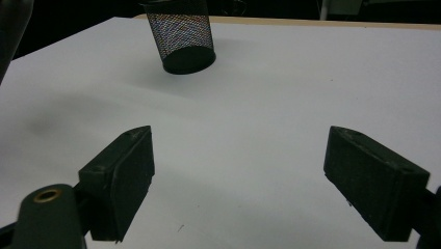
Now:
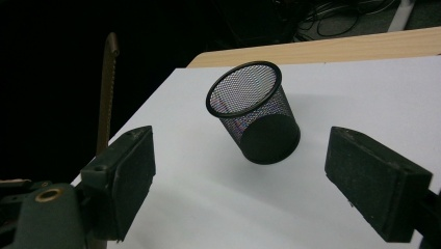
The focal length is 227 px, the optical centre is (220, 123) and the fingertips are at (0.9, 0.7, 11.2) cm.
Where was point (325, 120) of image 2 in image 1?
[240, 54]
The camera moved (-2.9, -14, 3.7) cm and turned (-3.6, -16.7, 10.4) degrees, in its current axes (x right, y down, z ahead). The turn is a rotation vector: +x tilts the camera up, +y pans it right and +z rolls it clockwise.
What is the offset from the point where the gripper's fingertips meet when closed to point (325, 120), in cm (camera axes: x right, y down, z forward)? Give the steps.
Same point in image 1: (240, 54)
Lens distortion: small
With the camera's turn undone = (240, 54) rotated by (3.6, 16.7, -10.4) degrees = (296, 24)
Shift in y = 24 - 120 = -96 px
Pixels from centre = 24 - 123 = -99 px
Depth = (focal length · move down - pixels from centre · move ahead) / shift = (227 · (-14) - (-99) · 3.7) / (-96) = (-3178 - (-366.3)) / (-96) = -2811.7 / (-96) = 29.3 cm
Right of the camera = (x - centre x) · depth / focal length = (325 - 220) · 29.3 / 227 = 13.6 cm
Down from the camera = (y - centre y) · depth / focal length = (120 - 123) · 29.3 / 227 = -0.4 cm
Offset = (right, down, depth) - fingertips = (13.6, -0.4, 29.3) - (0.9, 0.7, 11.2) = (12.7, -1.1, 18.1) cm
Would closing now pinch that exact spot? no
